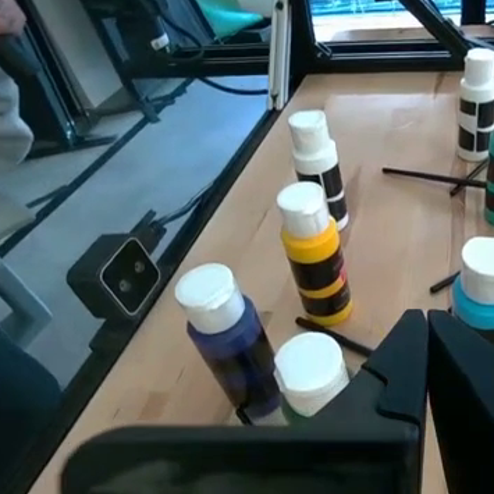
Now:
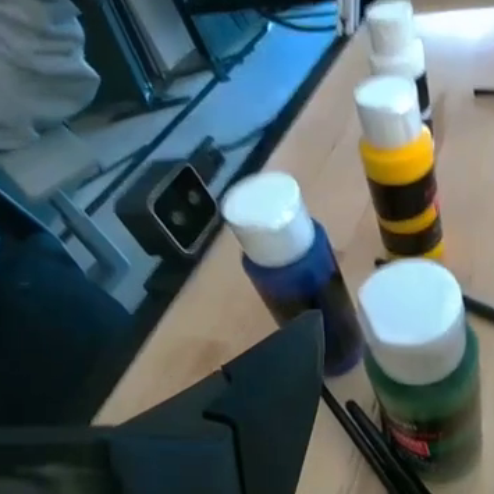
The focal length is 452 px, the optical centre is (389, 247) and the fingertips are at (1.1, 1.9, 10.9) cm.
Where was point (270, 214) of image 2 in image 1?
[211, 298]
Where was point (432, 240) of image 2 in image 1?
[341, 302]
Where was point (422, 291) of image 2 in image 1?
[315, 357]
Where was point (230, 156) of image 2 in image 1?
[169, 226]
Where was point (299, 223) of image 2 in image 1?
[233, 301]
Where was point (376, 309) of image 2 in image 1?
[285, 368]
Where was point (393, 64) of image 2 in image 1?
[311, 160]
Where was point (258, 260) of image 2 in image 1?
[201, 329]
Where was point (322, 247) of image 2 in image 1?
[250, 315]
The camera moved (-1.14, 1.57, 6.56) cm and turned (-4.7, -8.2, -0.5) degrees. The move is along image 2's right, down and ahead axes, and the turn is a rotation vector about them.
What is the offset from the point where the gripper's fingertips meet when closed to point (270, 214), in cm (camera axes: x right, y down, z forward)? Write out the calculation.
In image 1: (211, 298)
Lens distortion: small
Without the rotation = (211, 298) rotated by (4.7, 8.2, 0.5) degrees = (283, 258)
Shift in y = 258 - 214 = 44 px
Pixels from centre = 258 - 247 = 11 px
Depth = (focal length * move down - pixels from centre * move ahead) / shift = (452 * 1.57 - 11 * 6.56) / 44 = (709.64 - 72.16) / 44 = 637.48 / 44 = 14.5 cm
Right of the camera = (x - centre x) * depth / focal length = (270 - 389) * 14.5 / 452 = -3.8 cm
Down from the camera = (y - centre y) * depth / focal length = (214 - 247) * 14.5 / 452 = -1.1 cm
From the fingertips = (right, down, depth) - fingertips = (-3.8, -1.1, 14.5) - (1.1, 1.9, 10.9) = (-4.9, -3.0, 3.6) cm
Between the fingers? no
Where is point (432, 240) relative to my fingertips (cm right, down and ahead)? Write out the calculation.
In image 1: (341, 302)
Lens distortion: small
Without the rotation = (341, 302) rotated by (4.7, 8.2, 0.5) degrees = (406, 264)
Shift in x = 406 - 432 = -26 px
Pixels from centre = 406 - 389 = 17 px
Depth = (focal length * move right - pixels from centre * move ahead) / shift = (452 * (-1.14) - 17 * 6.56) / (-26) = (-515.28 - 111.52) / (-26) = -626.8 / (-26) = 24.1 cm
Right of the camera = (x - centre x) * depth / focal length = (432 - 389) * 24.1 / 452 = 2.3 cm
Down from the camera = (y - centre y) * depth / focal length = (240 - 247) * 24.1 / 452 = -0.4 cm
From the fingertips = (right, down, depth) - fingertips = (2.3, -0.4, 24.1) - (1.1, 1.9, 10.9) = (1.2, -2.3, 13.2) cm
Between the fingers? no
